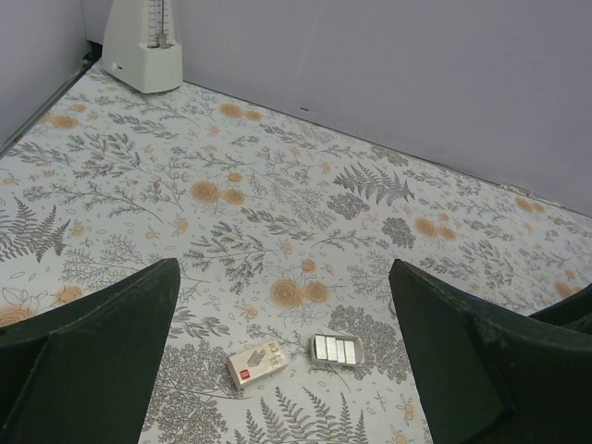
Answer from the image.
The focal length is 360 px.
Along the approach direction, how far must the gripper still advance to reach the box @ 260,361?
=> 1.8 inches.
How far do I shift left or right to line up with the box @ 260,361?
=> Left 1.1 inches.
